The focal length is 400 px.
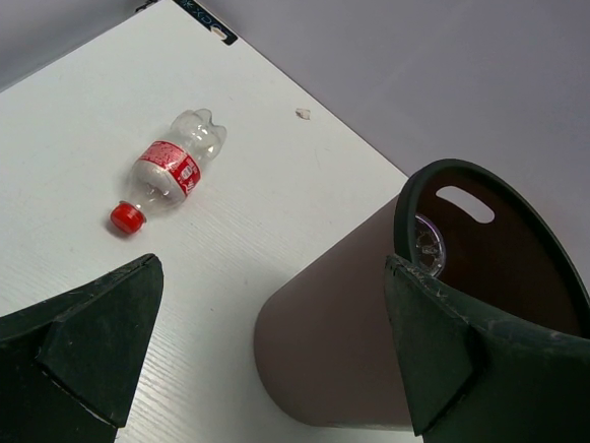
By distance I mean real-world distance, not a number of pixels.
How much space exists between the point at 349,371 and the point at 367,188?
1.281ft

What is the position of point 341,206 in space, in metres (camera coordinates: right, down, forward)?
(0.067, -0.021, 0.581)

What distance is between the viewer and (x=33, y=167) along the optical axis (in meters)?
0.380

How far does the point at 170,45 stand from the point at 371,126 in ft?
1.092

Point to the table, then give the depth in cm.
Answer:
(51, 124), 40.8 cm

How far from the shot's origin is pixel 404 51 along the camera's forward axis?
1.845 feet

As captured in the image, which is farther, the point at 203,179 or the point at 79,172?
the point at 203,179

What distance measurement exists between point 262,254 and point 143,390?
0.632ft

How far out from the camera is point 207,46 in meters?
0.584

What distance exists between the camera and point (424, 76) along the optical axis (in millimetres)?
576

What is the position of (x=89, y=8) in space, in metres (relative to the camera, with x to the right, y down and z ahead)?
(-0.267, -0.277, 0.505)

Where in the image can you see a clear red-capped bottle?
(173, 170)

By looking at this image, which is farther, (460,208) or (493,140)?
(493,140)

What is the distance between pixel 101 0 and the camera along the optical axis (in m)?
0.517

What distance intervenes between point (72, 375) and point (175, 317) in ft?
1.032

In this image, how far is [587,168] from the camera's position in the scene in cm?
58.1

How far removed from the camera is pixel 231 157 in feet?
1.684

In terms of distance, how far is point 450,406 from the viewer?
9.0 centimetres

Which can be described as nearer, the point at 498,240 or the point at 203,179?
the point at 498,240
